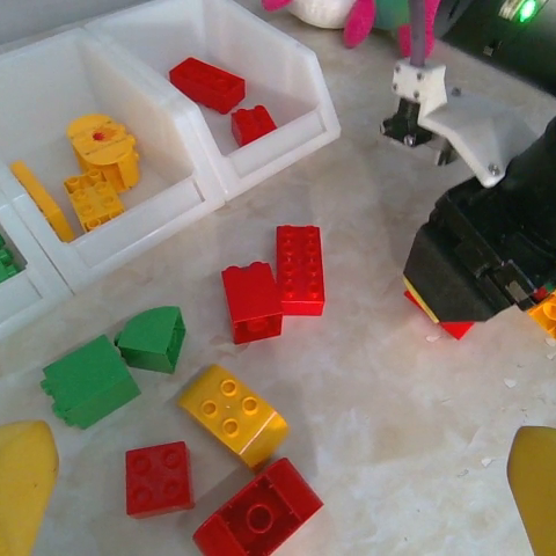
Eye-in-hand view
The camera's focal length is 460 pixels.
If y coordinates were measured upward from the bottom edge of the photo, which of the long red brick located at (300, 269) or the yellow brick located at (232, 414) would have the larger y?
=> The long red brick
After turning the image 90 degrees clockwise, is the yellow brick located at (232, 414) above or below the green block located at (89, 379)?
=> Below
Scanning the image right to left, which of the green block located at (89, 379) or the long red brick located at (300, 269) would the arm reach last?
=> The green block
